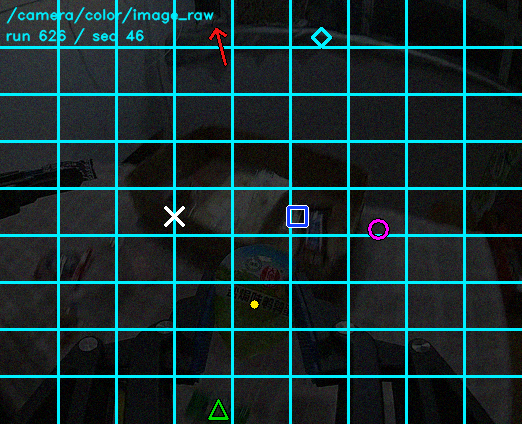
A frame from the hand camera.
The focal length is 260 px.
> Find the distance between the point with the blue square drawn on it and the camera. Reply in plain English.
The camera's distance to the point with the blue square drawn on it comes out to 31.8 centimetres.
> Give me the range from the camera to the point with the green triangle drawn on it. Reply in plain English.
The camera's distance to the point with the green triangle drawn on it comes out to 15.5 centimetres.
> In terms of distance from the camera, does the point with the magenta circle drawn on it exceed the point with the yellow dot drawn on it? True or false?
true
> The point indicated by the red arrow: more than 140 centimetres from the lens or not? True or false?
false
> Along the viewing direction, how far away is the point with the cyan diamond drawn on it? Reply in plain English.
From the viewpoint of this photo, the point with the cyan diamond drawn on it is 53.3 centimetres away.
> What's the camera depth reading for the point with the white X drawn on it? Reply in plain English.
The camera's distance to the point with the white X drawn on it comes out to 24.8 centimetres.
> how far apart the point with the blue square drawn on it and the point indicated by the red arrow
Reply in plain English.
The distance from the point with the blue square drawn on it to the point indicated by the red arrow is 65.7 centimetres.
